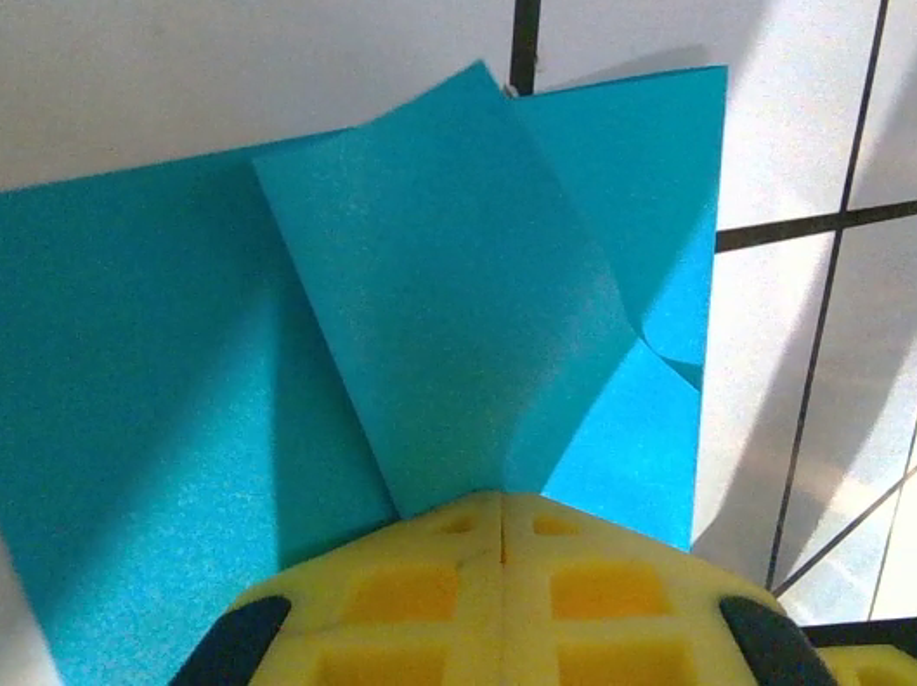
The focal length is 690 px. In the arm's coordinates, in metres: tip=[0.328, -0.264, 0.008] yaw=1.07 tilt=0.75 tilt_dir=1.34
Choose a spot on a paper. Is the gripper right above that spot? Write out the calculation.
Paper: at (451, 288)
Spot straight below the gripper: (489, 521)
Offset right in the picture ≈ -0.008 m
Offset up in the picture ≈ 0.036 m
Picture right, in the arm's axes = (cos(yaw), sin(yaw)) = (cos(1.07), sin(1.07)) = (0.480, 0.877)
Picture up, in the arm's axes = (-sin(yaw), cos(yaw)) = (-0.877, 0.480)
Move = offset right × picture right + offset up × picture up = -0.008 × (0.480, 0.877) + 0.036 × (-0.877, 0.480) = (-0.035, 0.010) m
Target = tip + move = (0.328, -0.264) + (-0.035, 0.010) = (0.293, -0.254) m
Length of the move = √((-0.035)² + 0.010²) = 0.036 m
Lined up (within 0.02 m)? 0.036 ≥ 0.02, so no
